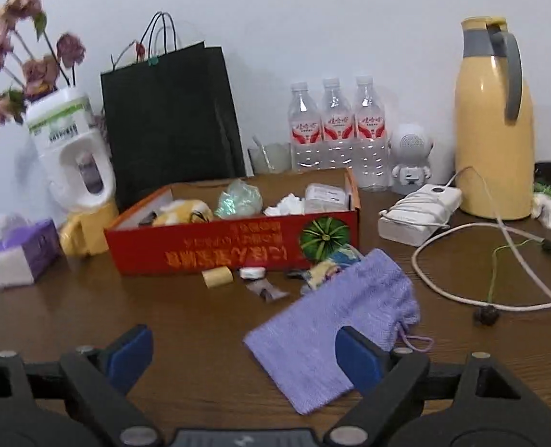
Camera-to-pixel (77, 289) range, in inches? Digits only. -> 17.3
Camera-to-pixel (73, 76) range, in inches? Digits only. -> 23.7
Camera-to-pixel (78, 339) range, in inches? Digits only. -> 12.8
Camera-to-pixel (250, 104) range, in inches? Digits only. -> 27.9
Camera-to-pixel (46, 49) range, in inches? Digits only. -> 27.6
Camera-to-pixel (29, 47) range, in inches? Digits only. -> 27.5
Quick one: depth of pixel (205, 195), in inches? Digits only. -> 24.9
